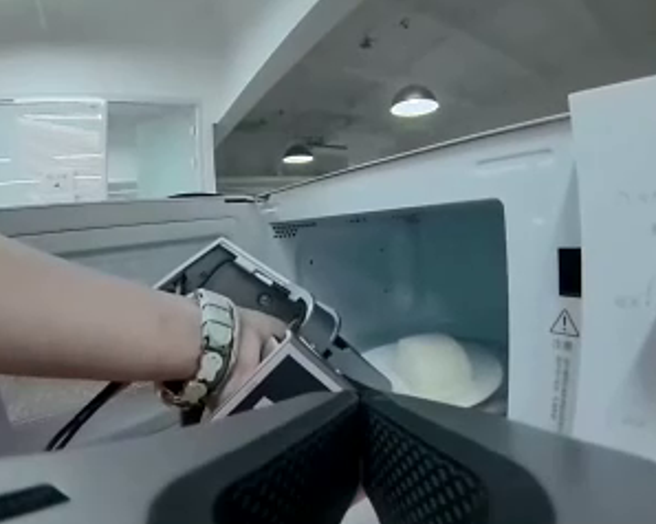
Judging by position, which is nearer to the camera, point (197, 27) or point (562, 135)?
point (562, 135)

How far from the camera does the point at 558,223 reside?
0.13m

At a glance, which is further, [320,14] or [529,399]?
[320,14]

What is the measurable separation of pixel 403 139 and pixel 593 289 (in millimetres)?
7052

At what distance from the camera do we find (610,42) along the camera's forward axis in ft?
10.78

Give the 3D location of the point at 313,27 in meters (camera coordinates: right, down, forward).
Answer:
(-0.113, -1.361, 1.680)

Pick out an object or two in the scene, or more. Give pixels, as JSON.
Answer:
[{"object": "plate", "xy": [439, 368]}]

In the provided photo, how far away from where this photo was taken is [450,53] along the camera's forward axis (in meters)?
4.05

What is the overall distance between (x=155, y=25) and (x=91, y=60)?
0.73 metres

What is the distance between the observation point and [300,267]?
408 mm

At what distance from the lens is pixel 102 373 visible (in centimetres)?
14.2

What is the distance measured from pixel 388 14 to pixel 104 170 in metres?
3.37

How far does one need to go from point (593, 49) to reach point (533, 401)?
6.16m

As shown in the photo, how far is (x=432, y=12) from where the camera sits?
10.528 ft

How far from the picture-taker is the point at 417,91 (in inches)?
116.15

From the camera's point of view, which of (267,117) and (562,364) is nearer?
(562,364)

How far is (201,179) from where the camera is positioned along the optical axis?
3.31 meters

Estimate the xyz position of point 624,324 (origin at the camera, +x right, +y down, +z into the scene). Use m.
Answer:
(0.097, 0.023, 0.085)
